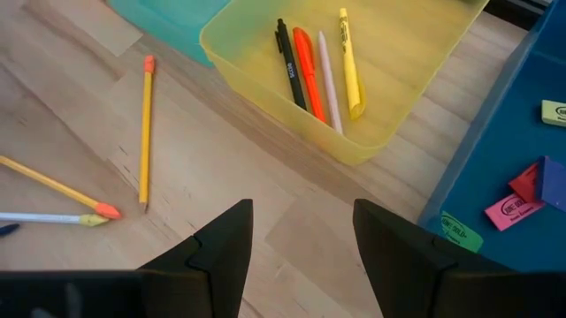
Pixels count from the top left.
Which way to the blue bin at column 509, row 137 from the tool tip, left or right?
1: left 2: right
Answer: 2
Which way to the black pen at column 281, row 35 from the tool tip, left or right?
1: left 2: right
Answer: 1
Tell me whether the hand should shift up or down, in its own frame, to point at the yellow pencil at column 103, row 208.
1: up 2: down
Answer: 2
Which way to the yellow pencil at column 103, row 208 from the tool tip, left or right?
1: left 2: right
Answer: 1
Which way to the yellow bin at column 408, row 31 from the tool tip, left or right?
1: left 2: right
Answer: 2
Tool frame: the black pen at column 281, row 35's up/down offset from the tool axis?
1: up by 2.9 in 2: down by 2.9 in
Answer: 1
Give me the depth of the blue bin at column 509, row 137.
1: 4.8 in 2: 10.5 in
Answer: 2
